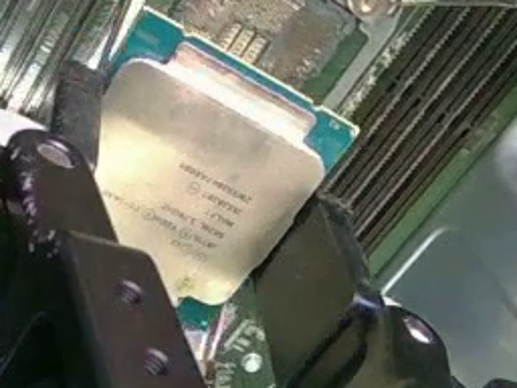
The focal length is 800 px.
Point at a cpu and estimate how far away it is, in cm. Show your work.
Position in the image: (219, 162)
Edge pixels: (103, 96), (284, 235)
Span in the image = √((284 - 103)² + (235 - 96)²) = 228 px
Physical span ≈ 4.3 cm
Depth = focal length · physical span / span in the image = 800 · 4.3 / 228 = 15.1 cm
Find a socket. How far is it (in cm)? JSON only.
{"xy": [269, 19], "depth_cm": 24.7}
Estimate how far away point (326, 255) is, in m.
0.136
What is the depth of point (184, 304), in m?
0.160
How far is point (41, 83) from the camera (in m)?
0.258
